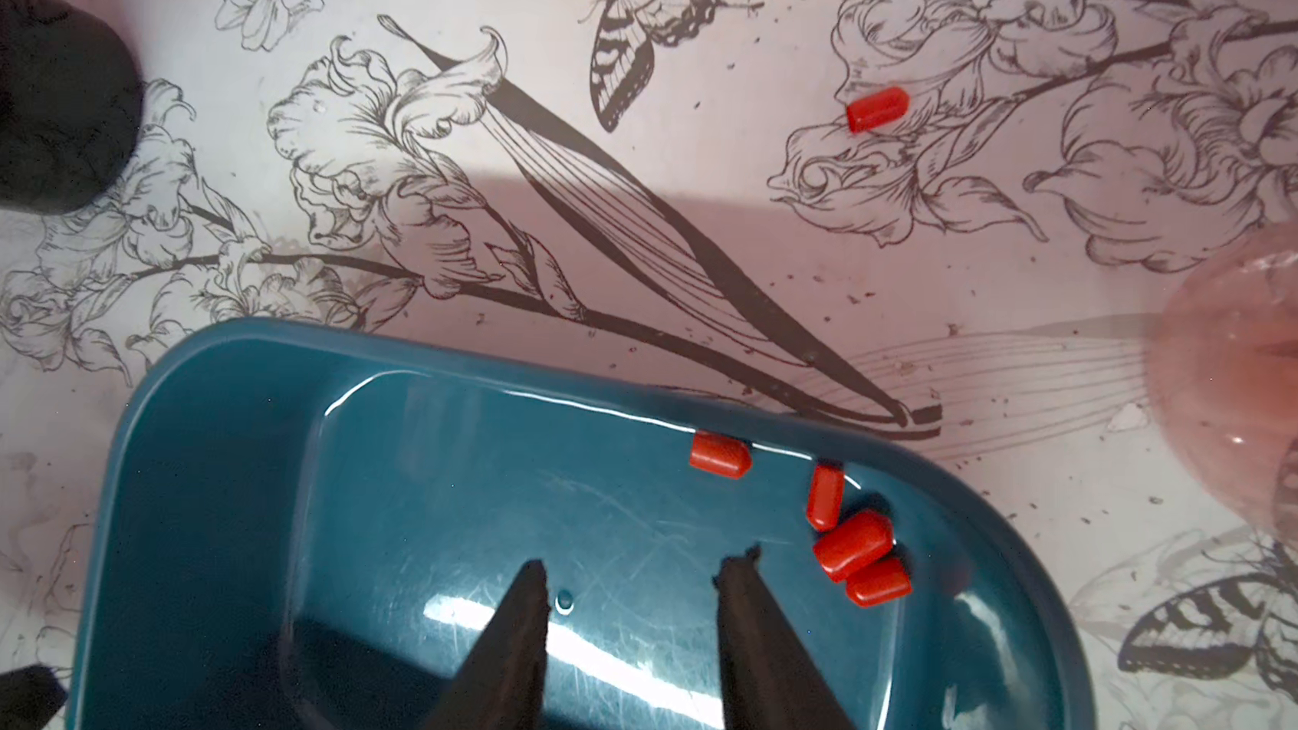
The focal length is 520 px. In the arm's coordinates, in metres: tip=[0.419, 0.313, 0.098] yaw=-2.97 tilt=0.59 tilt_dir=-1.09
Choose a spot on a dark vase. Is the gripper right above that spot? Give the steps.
Dark vase: pixel (26, 83)
Where the gripper would land: (685, 480)
Error right in the picture ≈ -0.250 m
Error up in the picture ≈ 0.136 m
Picture right, in the arm's axes = (cos(yaw), sin(yaw)) = (cos(-2.97), sin(-2.97)) = (-0.985, -0.171)
Picture up, in the arm's axes = (-sin(yaw), cos(yaw)) = (0.171, -0.985)
Move = error right · picture right + error up · picture up = -0.250 · (-0.985, -0.171) + 0.136 · (0.171, -0.985) = (0.270, -0.091) m
New position = tip + move = (0.419, 0.313) + (0.270, -0.091) = (0.689, 0.222) m
Distance to move = √(0.270² + (-0.091)²) = 0.285 m
Lined up (within 0.02 m)? 0.285 ≥ 0.02, so no
